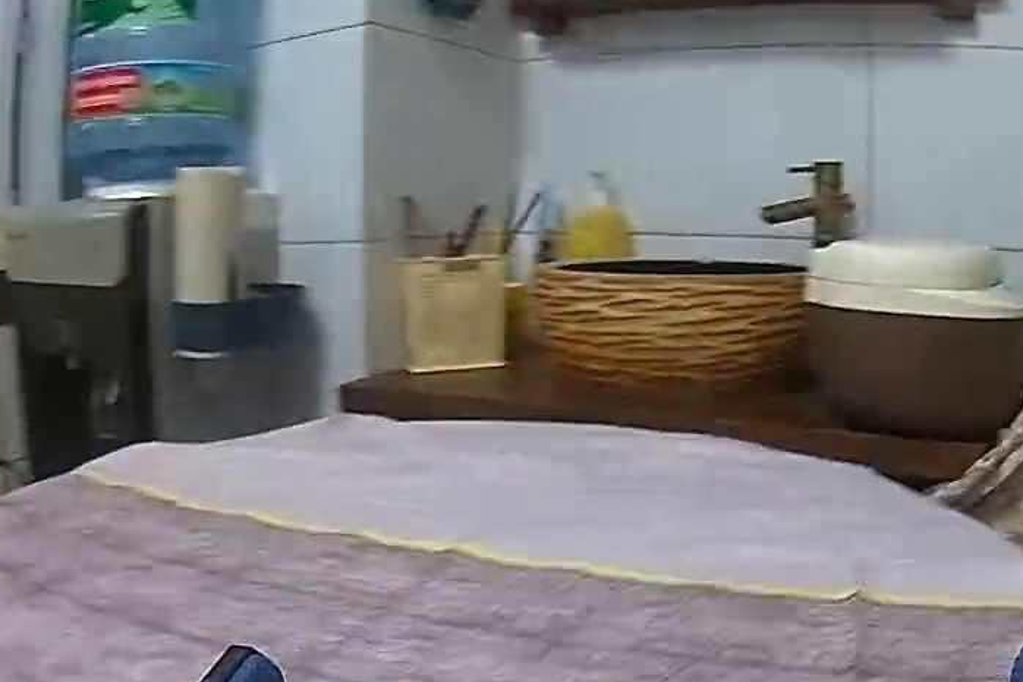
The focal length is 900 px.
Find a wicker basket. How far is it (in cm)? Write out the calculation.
Pixel: (664, 324)
Edge pixels: (666, 261), (666, 383)
Apparent size = 383 - 261 = 122 px
Physical size ≈ 13.2 cm
Distance = focal length × physical size / apparent size = 900 × 13.2 / 122 = 97.4 cm
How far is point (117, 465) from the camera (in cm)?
65.3
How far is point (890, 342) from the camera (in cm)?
81.7
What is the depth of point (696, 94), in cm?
132.3
